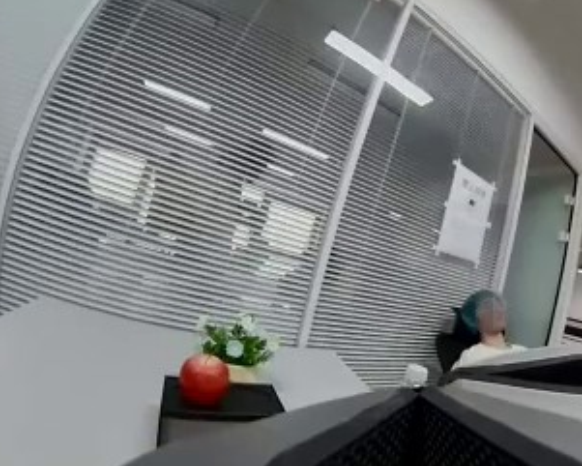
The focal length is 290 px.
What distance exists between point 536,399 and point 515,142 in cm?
190.4

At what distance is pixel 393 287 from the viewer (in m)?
1.189

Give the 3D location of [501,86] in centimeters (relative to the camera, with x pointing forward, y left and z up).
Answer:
(130.7, -116.1, 91.9)

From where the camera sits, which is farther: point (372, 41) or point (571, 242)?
point (571, 242)

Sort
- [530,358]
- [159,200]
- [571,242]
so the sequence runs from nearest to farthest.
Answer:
[530,358] → [159,200] → [571,242]

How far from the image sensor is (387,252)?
1179 millimetres

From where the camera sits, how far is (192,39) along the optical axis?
3.250 ft

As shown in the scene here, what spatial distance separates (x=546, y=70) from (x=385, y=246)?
1905mm

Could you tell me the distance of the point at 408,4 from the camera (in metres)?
1.137

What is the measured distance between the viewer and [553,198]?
1559mm

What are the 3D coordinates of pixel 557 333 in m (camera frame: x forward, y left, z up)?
(1.532, -1.975, -0.826)

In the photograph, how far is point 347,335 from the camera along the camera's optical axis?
1141 millimetres

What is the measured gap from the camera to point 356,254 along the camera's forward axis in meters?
1.150

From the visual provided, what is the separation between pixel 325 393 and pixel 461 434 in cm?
75.0

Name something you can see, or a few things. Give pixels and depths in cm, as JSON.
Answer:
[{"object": "apple", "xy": [205, 378], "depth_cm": 46.1}]

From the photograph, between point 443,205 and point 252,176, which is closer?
point 252,176

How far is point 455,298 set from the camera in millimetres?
1276

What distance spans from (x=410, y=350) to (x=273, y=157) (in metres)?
1.019
